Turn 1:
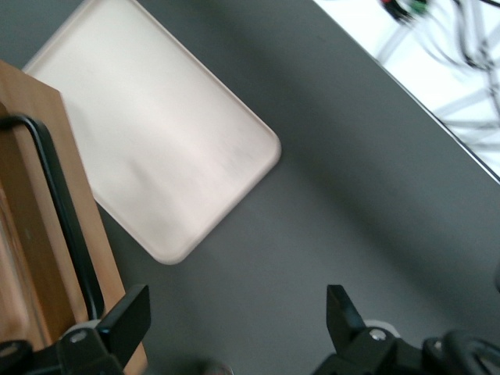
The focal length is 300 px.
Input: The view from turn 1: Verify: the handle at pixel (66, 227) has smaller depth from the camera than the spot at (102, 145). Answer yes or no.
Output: Yes.
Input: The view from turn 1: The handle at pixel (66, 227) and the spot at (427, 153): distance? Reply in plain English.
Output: Straight line: 481 millimeters.
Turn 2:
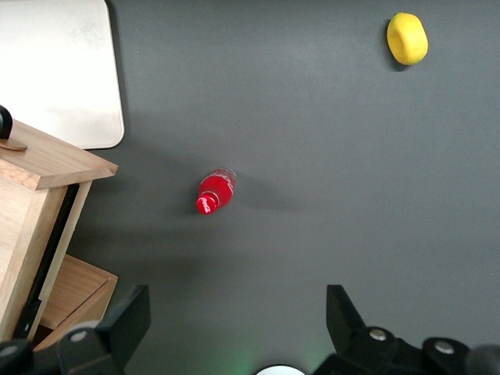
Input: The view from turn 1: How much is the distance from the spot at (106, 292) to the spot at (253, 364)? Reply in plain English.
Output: ~314 millimeters
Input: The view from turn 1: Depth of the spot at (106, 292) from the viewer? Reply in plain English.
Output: Looks like 267 millimeters.
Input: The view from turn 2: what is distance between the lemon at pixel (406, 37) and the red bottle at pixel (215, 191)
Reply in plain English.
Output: The distance is about 395 millimeters.
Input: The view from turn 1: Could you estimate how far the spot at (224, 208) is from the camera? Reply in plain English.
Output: The depth is 477 millimeters.
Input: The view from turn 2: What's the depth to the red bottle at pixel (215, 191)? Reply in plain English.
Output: Around 419 millimeters.
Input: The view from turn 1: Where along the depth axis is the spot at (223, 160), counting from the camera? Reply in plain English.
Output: Around 475 millimeters.
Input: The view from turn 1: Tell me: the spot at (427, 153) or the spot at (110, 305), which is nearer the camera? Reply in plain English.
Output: the spot at (110, 305)
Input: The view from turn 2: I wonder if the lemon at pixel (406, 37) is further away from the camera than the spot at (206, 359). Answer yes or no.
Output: No.
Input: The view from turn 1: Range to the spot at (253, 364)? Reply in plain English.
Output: The spot at (253, 364) sits about 480 millimeters away.
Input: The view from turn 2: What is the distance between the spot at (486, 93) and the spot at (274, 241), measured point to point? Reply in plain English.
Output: Best guess: 478 millimeters.
